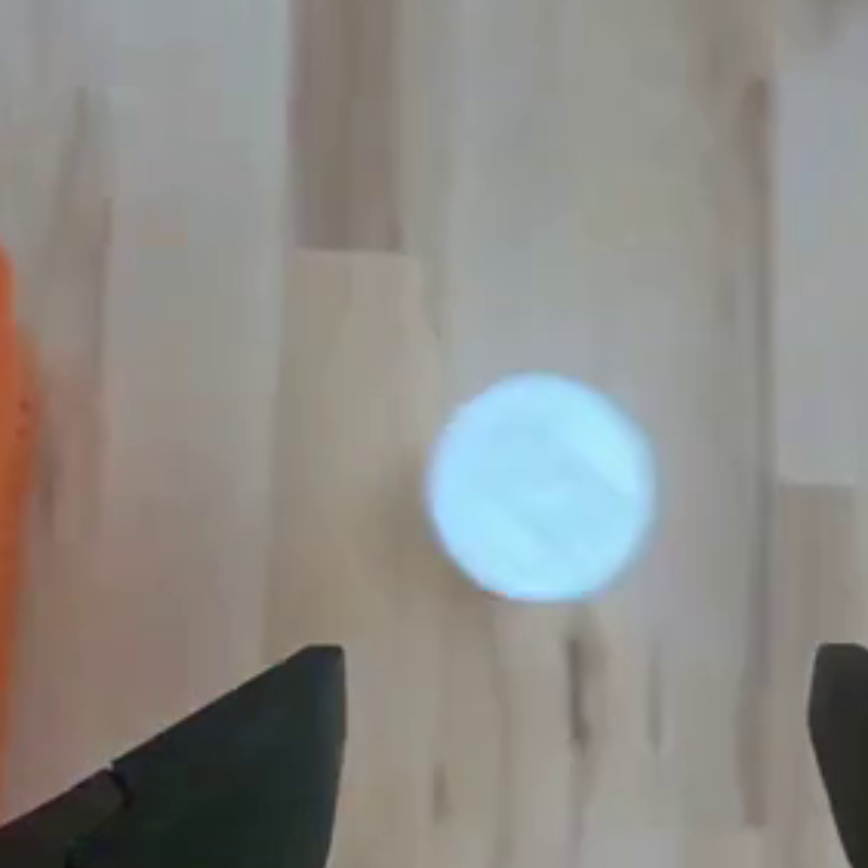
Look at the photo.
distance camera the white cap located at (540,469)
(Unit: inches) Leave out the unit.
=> 7.7
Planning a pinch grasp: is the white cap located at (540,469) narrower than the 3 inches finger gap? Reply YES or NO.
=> YES
